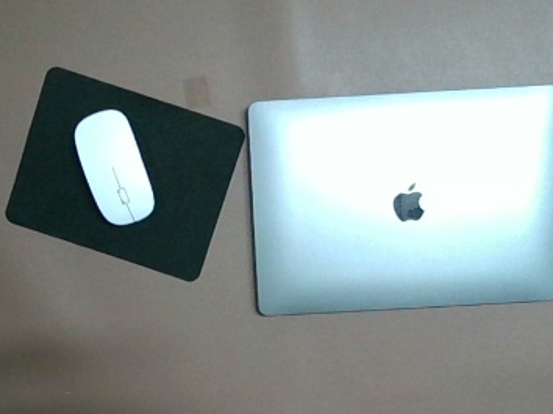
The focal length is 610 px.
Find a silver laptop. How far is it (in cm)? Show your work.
Pixel: (397, 200)
Endpoints: (402, 95), (414, 307)
Apparent size = √((414 - 402)² + (307 - 95)²) = 212 px
Actual size ≈ 20.8 cm
Distance from the camera = focal length · actual size / apparent size = 610 · 20.8 / 212 = 59.8 cm
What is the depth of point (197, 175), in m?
0.601
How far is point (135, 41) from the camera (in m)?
0.590
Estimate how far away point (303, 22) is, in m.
0.583
